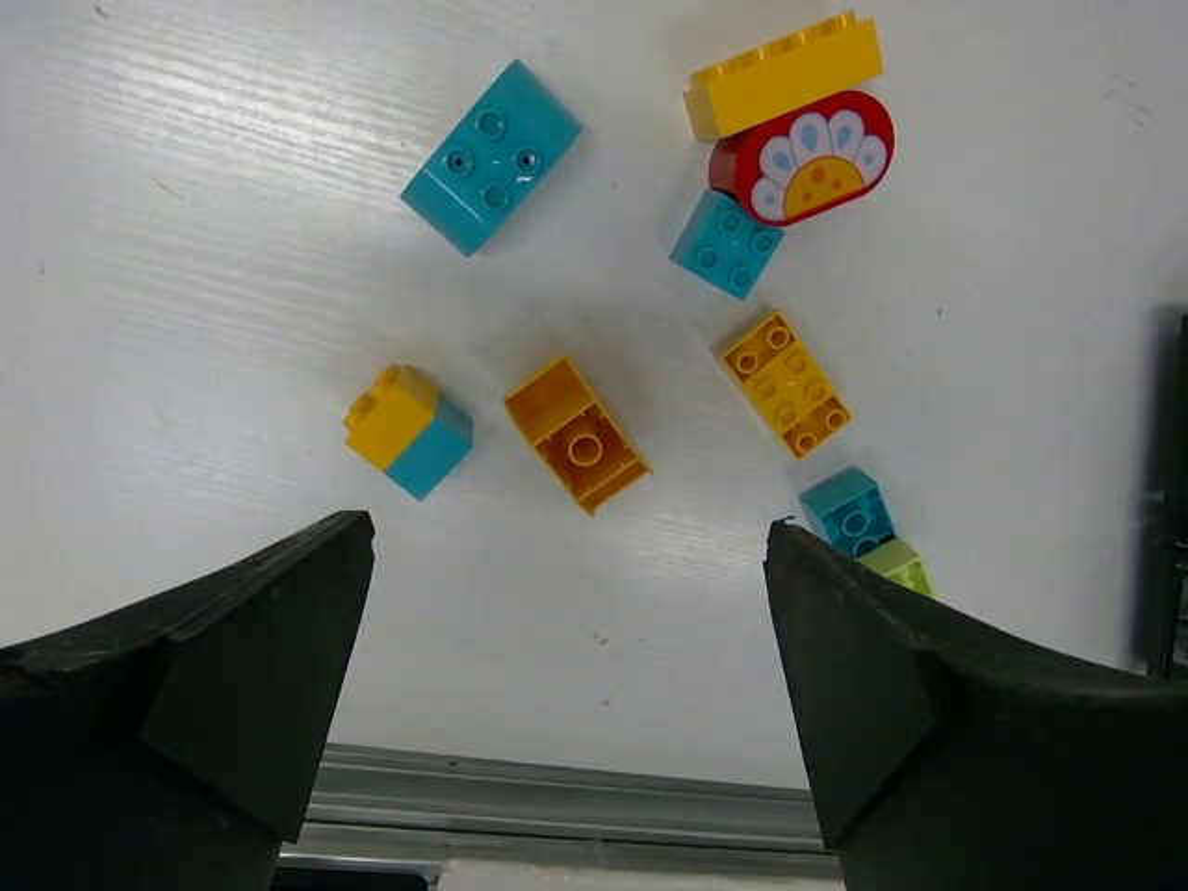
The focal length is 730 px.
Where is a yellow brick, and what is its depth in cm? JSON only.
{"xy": [813, 64], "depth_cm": 25.5}
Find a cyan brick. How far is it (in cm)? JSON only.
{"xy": [516, 130], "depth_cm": 24.2}
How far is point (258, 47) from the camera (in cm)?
25.3
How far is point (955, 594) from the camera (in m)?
0.392
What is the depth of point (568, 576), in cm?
35.0
